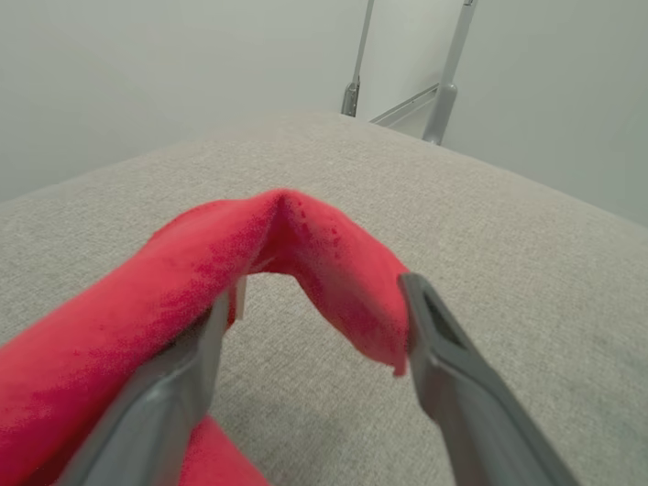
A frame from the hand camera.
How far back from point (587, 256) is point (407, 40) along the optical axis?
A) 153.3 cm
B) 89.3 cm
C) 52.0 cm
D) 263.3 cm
B
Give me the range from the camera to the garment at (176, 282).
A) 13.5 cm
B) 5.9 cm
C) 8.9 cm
C
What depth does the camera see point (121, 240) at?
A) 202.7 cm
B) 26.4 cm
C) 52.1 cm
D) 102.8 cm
B
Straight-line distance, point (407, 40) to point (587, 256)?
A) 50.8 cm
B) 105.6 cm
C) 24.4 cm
B
